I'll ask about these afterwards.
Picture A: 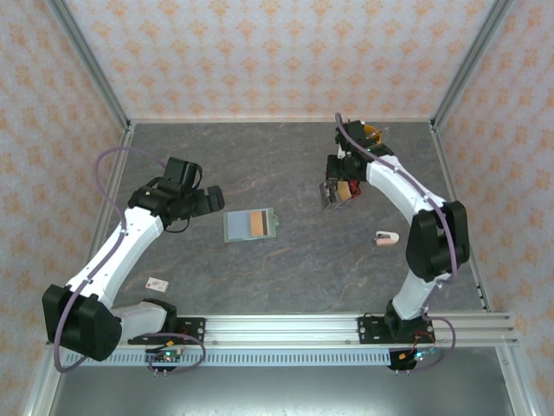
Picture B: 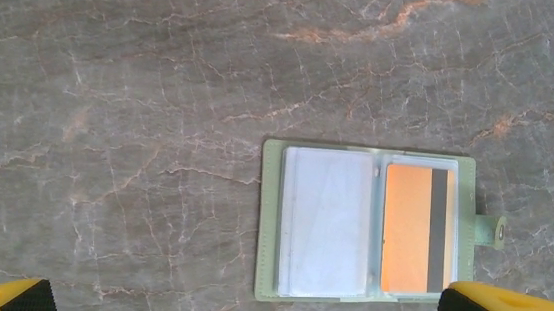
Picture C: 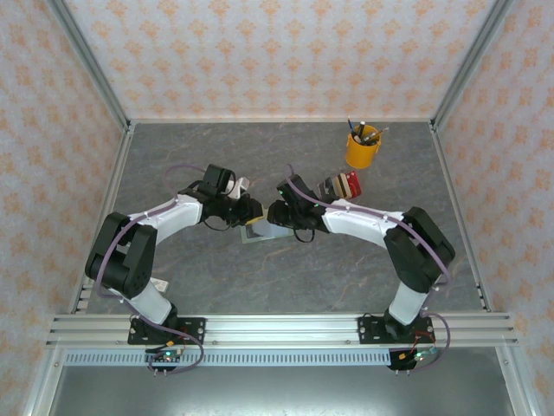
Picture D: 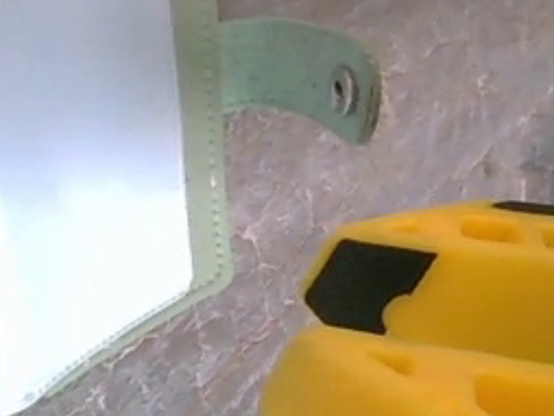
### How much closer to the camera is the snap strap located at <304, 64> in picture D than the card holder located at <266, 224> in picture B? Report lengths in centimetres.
7.3 centimetres

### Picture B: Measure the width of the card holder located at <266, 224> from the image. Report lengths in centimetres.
10.4 centimetres

